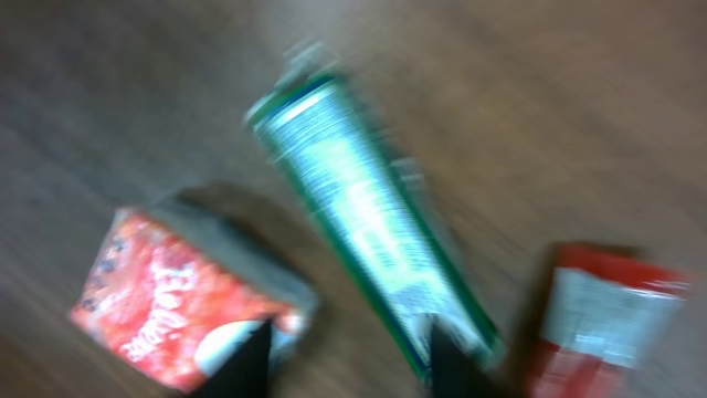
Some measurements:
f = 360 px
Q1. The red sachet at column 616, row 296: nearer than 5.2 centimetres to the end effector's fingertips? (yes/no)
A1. No.

